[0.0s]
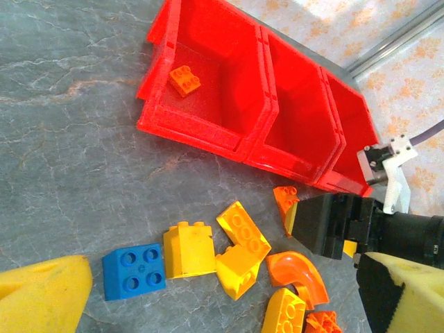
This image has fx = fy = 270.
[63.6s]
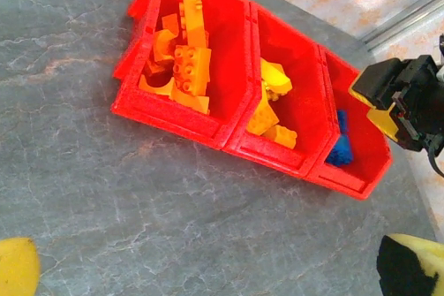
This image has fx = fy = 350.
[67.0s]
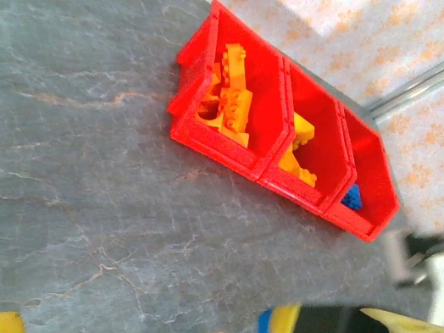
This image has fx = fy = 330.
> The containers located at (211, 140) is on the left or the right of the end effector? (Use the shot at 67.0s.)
Right.
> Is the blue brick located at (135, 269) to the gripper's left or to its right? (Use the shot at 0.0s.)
Left.
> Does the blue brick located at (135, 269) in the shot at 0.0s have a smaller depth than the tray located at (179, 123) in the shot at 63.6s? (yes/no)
Yes.
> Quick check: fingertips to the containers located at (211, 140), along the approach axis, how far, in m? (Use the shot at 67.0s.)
0.280 m.
